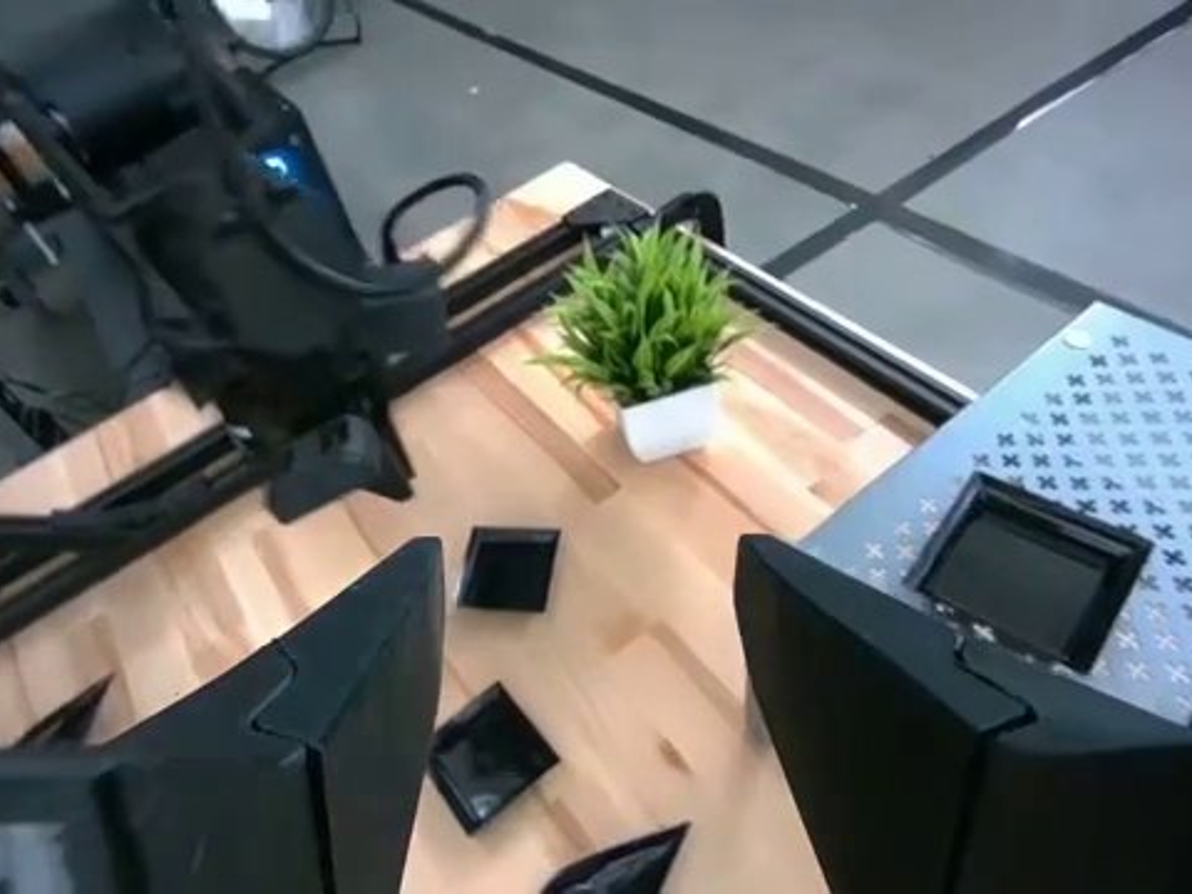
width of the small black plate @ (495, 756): 60 mm
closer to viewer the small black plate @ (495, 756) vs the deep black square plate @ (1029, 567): The deep black square plate
